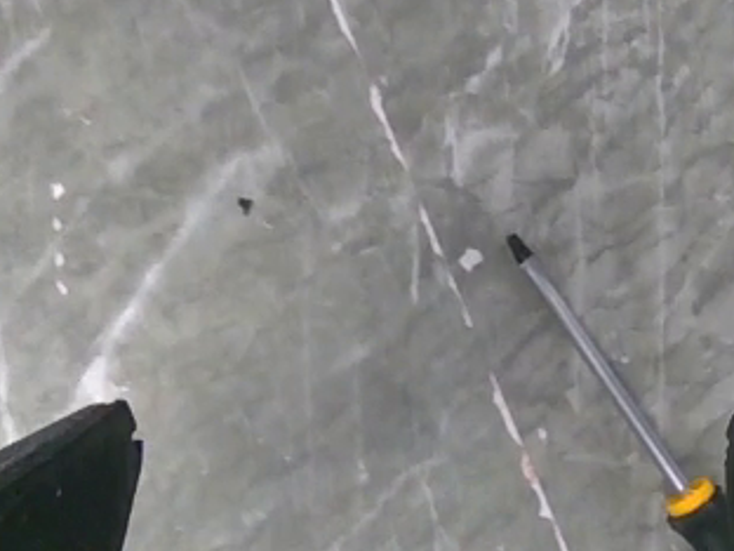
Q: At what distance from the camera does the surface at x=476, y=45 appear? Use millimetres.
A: 331mm
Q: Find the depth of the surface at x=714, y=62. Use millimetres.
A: 336mm
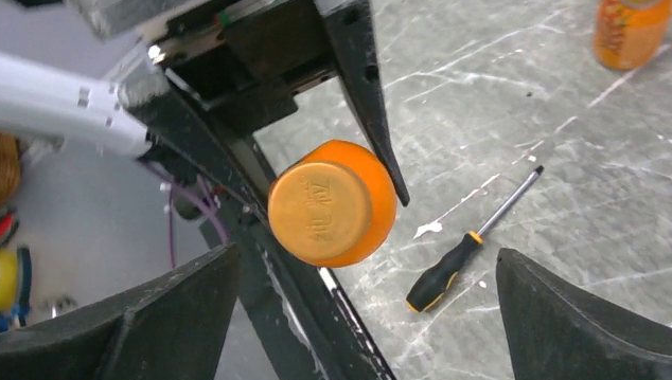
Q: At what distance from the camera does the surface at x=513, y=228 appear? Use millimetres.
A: 462mm
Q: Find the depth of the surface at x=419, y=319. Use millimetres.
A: 484mm
